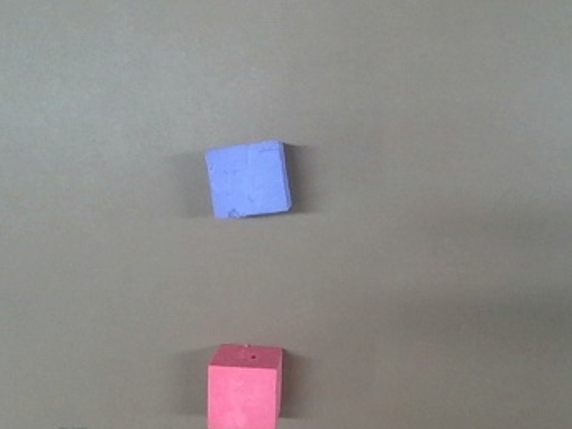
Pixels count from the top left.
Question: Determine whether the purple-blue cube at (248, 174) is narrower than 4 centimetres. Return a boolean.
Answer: false

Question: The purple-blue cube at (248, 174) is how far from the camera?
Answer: 52.6 centimetres, roughly.

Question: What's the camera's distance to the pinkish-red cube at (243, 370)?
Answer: The camera is 54.8 centimetres from the pinkish-red cube at (243, 370).

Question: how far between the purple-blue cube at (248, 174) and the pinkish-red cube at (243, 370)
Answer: About 16.9 centimetres.

